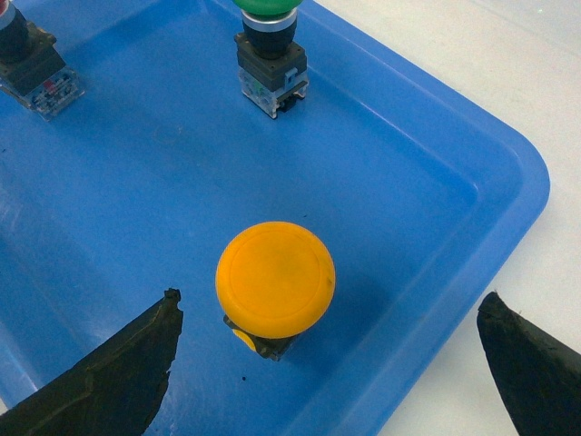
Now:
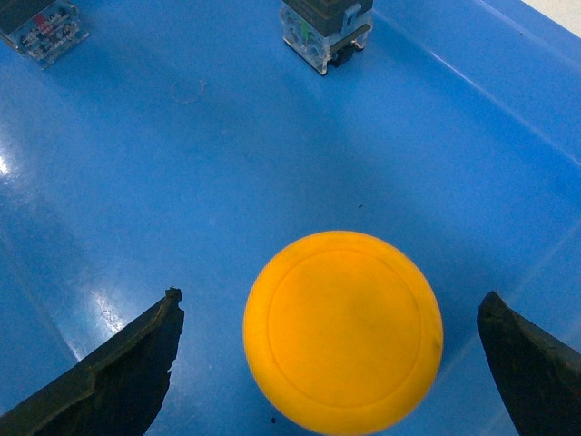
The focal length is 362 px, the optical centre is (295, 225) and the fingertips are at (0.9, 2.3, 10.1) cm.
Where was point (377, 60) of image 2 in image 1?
[315, 105]
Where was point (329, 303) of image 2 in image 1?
[266, 261]
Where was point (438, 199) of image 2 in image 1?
[363, 207]
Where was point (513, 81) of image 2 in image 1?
[415, 120]
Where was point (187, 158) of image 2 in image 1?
[169, 186]
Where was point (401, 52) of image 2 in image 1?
[333, 98]
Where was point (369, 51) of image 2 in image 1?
[309, 98]
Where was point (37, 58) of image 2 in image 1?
[44, 112]
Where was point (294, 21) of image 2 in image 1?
[249, 80]
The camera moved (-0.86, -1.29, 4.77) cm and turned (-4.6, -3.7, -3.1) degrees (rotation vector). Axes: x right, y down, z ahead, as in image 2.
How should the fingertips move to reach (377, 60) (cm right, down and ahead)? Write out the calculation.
In image 1: (315, 105)
Lens distortion: small
With the camera's turn undone = (315, 105) rotated by (4.6, 3.7, 3.1) degrees = (347, 73)
Parallax in x = 347 - 377 = -30 px
Pixels from centre = 347 - 295 = 52 px
Depth = (focal length * move right - pixels from centre * move ahead) / parallax = (362 * (-0.86) - 52 * 4.77) / (-30) = (-311.32 - 248.04) / (-30) = -559.36 / (-30) = 18.6 cm
Right of the camera = (x - centre x) * depth / focal length = (377 - 295) * 18.6 / 362 = 4.2 cm
Down from the camera = (y - centre y) * depth / focal length = (60 - 225) * 18.6 / 362 = -8.5 cm
Offset = (right, down, depth) - fingertips = (4.2, -8.5, 18.6) - (0.9, 2.3, 10.1) = (3.3, -10.8, 8.5) cm
If I closed now, would that point be between the fingertips? no
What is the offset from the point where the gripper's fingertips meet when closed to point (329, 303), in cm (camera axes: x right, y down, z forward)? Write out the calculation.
In image 1: (266, 261)
Lens distortion: small
With the camera's turn undone = (266, 261) rotated by (4.6, 3.7, 3.1) degrees = (288, 231)
Parallax in y = 231 - 303 = -72 px
Pixels from centre = 231 - 225 = 6 px
Depth = (focal length * move down - pixels from centre * move ahead) / parallax = (362 * (-1.29) - 6 * 4.77) / (-72) = (-466.98 - 28.62) / (-72) = -495.6 / (-72) = 6.9 cm
Right of the camera = (x - centre x) * depth / focal length = (329 - 295) * 6.9 / 362 = 0.6 cm
Down from the camera = (y - centre y) * depth / focal length = (303 - 225) * 6.9 / 362 = 1.5 cm
Offset = (right, down, depth) - fingertips = (0.6, 1.5, 6.9) - (0.9, 2.3, 10.1) = (-0.3, -0.8, -3.2) cm
If I closed now, would that point be between the fingertips? no
